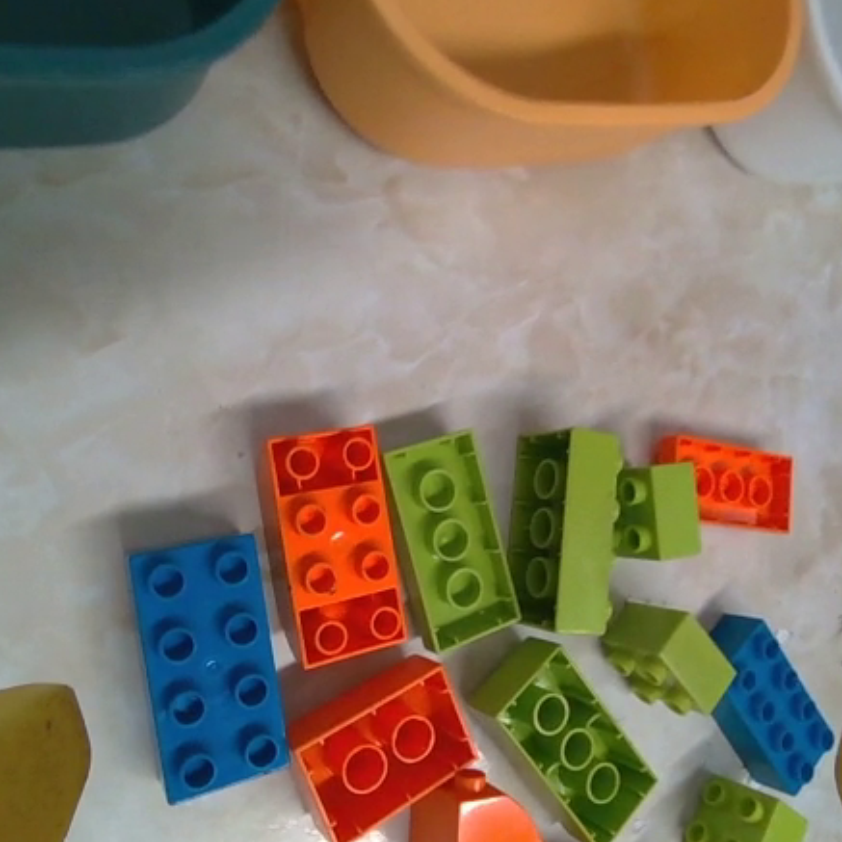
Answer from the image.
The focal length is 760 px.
Of the blue lego @ (767, 715) and the blue brick @ (210, 673), the manipulator's fingertips sit nearer to the blue brick.
In the left-right direction, the small lime green plastic brick @ (665, 654) is displaced from the claw by 7 cm to the right.
The along-axis distance from the fingertips to the small lime green plastic brick @ (665, 654) works out to 13 cm.
